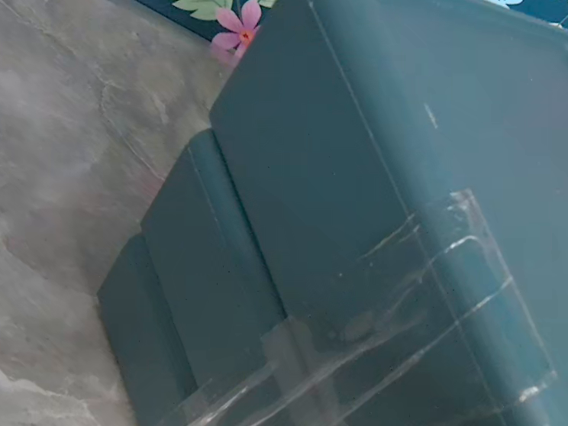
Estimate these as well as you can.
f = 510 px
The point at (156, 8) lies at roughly 18.3 in from the camera.
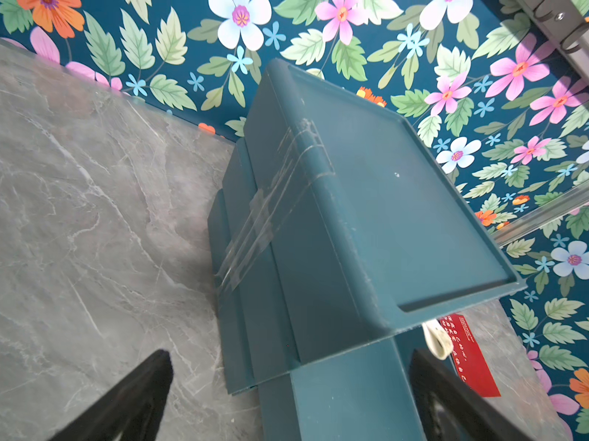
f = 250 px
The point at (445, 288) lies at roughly 5.9 in from the camera.
